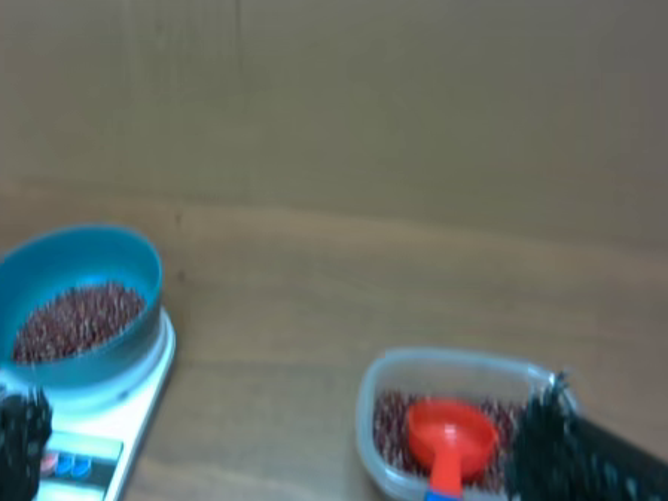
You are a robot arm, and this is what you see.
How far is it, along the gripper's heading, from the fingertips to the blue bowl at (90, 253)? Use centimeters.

36.5 centimeters

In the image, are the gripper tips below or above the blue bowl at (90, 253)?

below

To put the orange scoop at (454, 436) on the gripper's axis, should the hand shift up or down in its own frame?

down

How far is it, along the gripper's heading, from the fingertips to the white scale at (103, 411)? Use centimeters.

24.3 centimeters

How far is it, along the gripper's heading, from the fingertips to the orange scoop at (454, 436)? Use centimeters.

19.7 centimeters

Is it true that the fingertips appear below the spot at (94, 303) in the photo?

yes

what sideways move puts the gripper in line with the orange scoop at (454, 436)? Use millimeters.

right 125 millimeters

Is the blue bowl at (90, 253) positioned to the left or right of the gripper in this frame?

left

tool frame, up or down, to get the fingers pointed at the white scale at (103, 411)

down

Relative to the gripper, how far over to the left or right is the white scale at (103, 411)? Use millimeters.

left 158 millimeters

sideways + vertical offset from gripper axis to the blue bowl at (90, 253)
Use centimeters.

left 20.0 centimeters, down 14.0 centimeters

